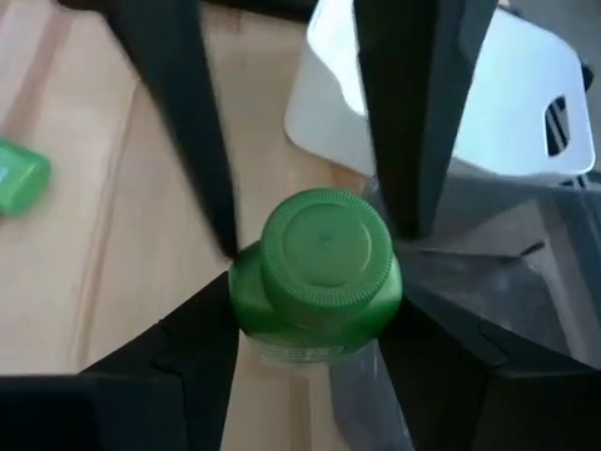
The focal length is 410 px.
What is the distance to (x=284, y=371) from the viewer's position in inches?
8.96

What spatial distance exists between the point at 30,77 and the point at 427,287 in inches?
11.90

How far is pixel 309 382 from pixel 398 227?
16.1 centimetres

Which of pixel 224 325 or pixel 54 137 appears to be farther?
pixel 54 137

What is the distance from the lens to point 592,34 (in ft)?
8.035

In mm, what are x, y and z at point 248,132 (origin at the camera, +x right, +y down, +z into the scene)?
(-38, -68, 295)

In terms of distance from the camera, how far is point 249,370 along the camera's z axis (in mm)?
222

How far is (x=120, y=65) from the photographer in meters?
0.287

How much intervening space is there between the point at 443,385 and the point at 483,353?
0.012 metres

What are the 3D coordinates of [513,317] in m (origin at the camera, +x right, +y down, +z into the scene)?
(0.148, 0.064, 0.292)

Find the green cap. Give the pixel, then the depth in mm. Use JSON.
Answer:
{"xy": [313, 269], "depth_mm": 75}

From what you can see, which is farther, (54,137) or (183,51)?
(54,137)

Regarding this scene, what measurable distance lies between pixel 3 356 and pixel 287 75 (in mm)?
271

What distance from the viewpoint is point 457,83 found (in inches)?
3.51

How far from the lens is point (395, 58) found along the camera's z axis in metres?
0.092

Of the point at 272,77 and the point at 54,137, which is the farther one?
the point at 272,77

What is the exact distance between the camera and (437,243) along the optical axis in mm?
292

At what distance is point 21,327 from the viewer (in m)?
0.197
